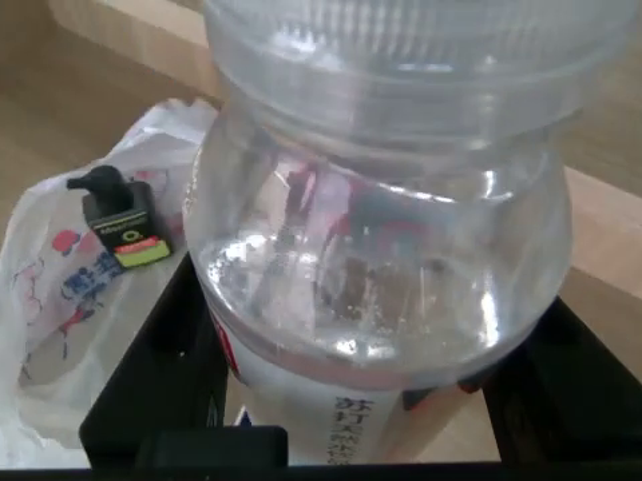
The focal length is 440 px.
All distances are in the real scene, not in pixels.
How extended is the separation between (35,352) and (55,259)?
0.094 meters

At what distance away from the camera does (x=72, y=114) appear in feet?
1.915

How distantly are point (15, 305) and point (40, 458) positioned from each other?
0.157m

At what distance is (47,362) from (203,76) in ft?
1.279

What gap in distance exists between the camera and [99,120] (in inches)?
22.83

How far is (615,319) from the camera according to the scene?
463 millimetres

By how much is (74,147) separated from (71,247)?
0.179 meters

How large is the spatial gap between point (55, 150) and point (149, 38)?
0.641 ft

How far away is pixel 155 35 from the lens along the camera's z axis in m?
0.569

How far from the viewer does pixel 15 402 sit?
36.4 centimetres

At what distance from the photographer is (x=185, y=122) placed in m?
0.382

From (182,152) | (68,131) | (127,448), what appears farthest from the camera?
(68,131)

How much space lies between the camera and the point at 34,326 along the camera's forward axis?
16.18 inches

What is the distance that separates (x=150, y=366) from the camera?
7.7cm

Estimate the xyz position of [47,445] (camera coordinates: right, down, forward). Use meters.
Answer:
(-0.199, 0.149, 0.309)

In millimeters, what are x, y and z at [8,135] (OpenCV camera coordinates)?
(-415, -140, 562)

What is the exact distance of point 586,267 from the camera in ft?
1.477

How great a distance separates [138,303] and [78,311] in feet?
0.204

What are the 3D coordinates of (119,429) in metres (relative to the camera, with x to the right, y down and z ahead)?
(-0.032, 0.030, 0.067)

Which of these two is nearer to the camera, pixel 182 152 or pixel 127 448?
pixel 127 448

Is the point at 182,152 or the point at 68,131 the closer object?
the point at 182,152

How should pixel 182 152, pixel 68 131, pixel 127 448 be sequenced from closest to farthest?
1. pixel 127 448
2. pixel 182 152
3. pixel 68 131

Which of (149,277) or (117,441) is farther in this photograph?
(149,277)
